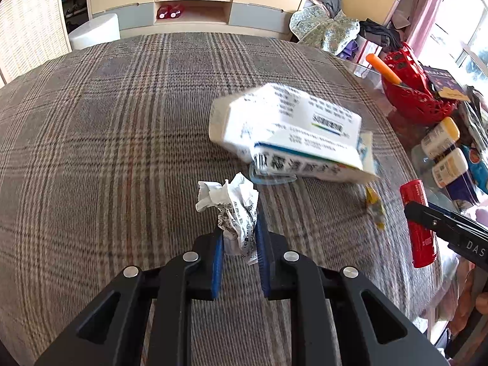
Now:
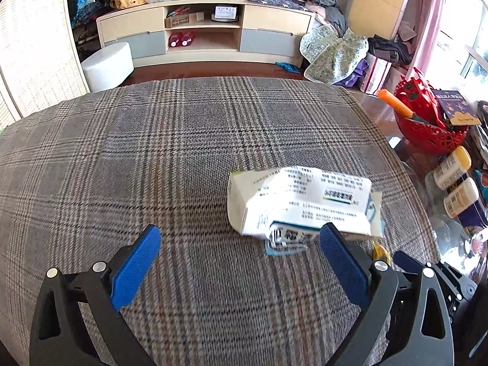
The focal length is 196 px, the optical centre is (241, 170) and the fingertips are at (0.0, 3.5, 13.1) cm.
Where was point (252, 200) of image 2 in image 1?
[236, 102]
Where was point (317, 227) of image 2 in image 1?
[306, 152]
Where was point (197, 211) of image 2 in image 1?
[176, 140]
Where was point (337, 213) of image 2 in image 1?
[327, 142]
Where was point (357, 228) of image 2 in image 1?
[348, 161]
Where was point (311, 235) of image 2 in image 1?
[300, 163]
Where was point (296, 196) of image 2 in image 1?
[283, 118]
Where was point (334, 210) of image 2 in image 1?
[323, 138]
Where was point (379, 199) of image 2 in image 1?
[369, 140]
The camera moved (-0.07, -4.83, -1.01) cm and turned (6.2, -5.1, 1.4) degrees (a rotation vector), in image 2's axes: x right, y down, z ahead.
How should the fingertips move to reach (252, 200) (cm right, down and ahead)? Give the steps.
Match in image 1: (236, 102)
Lens distortion: small
Corrected for the turn = (236, 102) rotated by (-6.2, 5.1, -1.4) degrees = (252, 125)
Parallax in y = 125 - 200 = -75 px
Pixels from centre = 125 - 170 = -45 px
Depth = (focal length * move down - pixels from centre * move ahead) / parallax = (196 * (-4.83) - (-45) * (-1.01)) / (-75) = (-946.68 - 45.45) / (-75) = -992.13 / (-75) = 13.2 cm
Right of the camera = (x - centre x) * depth / focal length = (252 - 241) * 13.2 / 196 = 0.7 cm
Down from the camera = (y - centre y) * depth / focal length = (200 - 170) * 13.2 / 196 = 2.0 cm
Offset = (right, down, depth) - fingertips = (0.7, 2.0, 13.2) - (0.0, 3.5, 13.1) = (0.7, -1.5, 0.1) cm
Between the fingers? maybe
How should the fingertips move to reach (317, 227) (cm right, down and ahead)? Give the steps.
Match in image 1: (306, 152)
Lens distortion: too large to triangulate
Estimated depth: about 15.1 cm
Right of the camera: about 6.4 cm
Down from the camera: about 4.8 cm
Offset = (right, down, depth) - fingertips = (6.4, 4.8, 15.1) - (0.0, 3.5, 13.1) = (6.4, 1.3, 2.0) cm
Between the fingers? no
